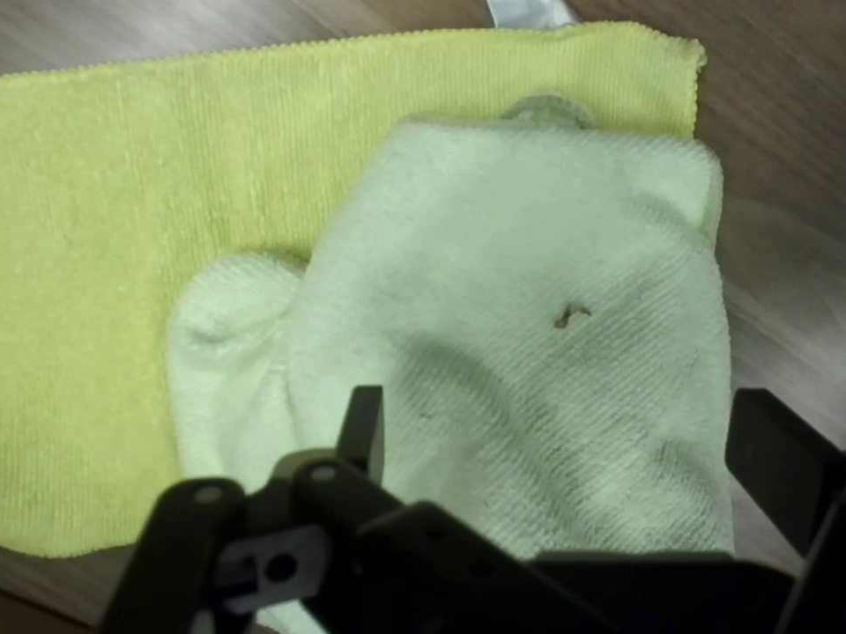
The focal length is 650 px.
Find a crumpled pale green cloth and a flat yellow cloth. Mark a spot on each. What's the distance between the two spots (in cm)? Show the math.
Crumpled pale green cloth: at (486, 221), depth: about 19.0 cm
Flat yellow cloth: at (47, 265), depth: about 21.0 cm
Offset in the image plane: about 14.2 cm
Depth offset = 21.0 - 19.0 = 2.0 cm
Total distance = sqrt(offset in the image plane^2 + depth offset^2) = sqrt(14.2^2 + 2.0^2) = 14.3 cm
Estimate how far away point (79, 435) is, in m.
0.22
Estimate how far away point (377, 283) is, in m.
0.19
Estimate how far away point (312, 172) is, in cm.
21.0
